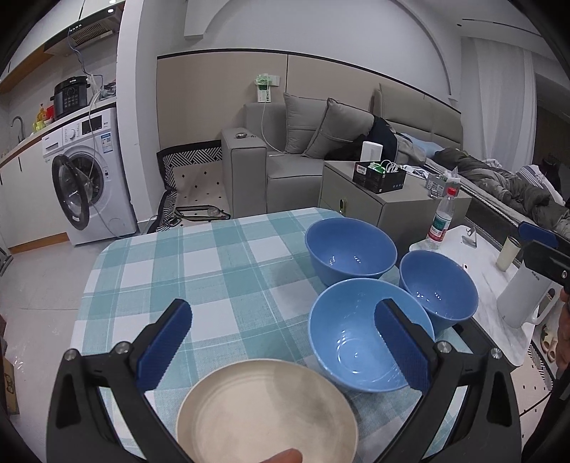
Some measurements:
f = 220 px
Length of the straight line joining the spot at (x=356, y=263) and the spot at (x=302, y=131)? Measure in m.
1.304 m
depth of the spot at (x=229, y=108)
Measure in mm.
1473 mm
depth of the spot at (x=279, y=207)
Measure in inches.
48.3 in
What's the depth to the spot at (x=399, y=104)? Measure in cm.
171.2 cm
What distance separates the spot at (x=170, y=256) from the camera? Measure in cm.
44.2 cm
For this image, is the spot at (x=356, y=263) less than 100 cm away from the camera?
yep
